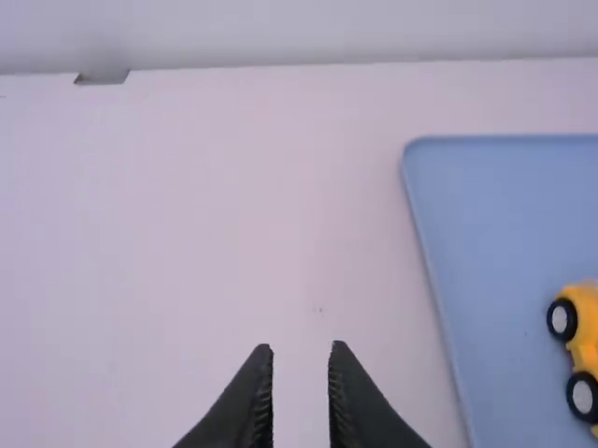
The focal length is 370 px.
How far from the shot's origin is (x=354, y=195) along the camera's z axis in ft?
1.093

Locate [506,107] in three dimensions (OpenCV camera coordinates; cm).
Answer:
(23.5, -13.7, 41.2)

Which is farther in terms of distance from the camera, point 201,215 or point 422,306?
point 201,215

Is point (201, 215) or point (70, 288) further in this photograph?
point (201, 215)

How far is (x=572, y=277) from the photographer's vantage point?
0.900ft

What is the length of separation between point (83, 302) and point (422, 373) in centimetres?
24.7

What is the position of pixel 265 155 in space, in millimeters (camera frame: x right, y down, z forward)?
(-35, -73, 369)

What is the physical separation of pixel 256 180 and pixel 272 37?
24.2 centimetres

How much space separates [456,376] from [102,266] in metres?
0.273

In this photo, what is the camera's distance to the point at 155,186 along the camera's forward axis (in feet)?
1.133

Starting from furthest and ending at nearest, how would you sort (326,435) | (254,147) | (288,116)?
(288,116), (254,147), (326,435)

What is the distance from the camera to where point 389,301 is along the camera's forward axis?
0.881 feet

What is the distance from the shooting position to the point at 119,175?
13.95 inches

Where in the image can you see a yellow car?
[587, 316]

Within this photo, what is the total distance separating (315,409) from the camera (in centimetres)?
22.5

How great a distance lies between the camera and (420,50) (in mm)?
497

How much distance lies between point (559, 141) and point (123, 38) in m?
0.527

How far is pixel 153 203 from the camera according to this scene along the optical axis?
332 millimetres
